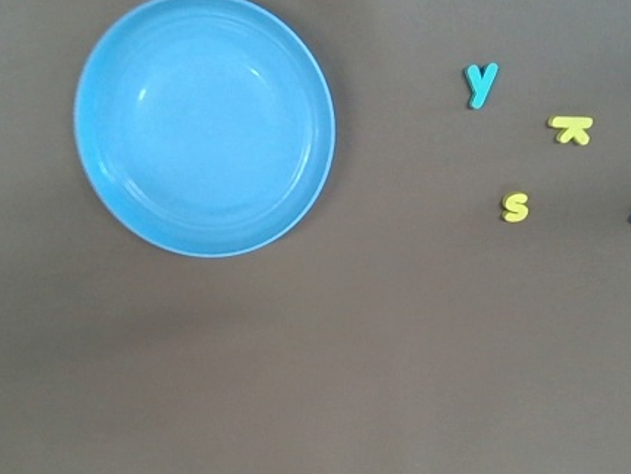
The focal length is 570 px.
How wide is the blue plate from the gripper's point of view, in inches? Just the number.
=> 7.8
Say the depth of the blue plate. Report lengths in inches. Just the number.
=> 17.7
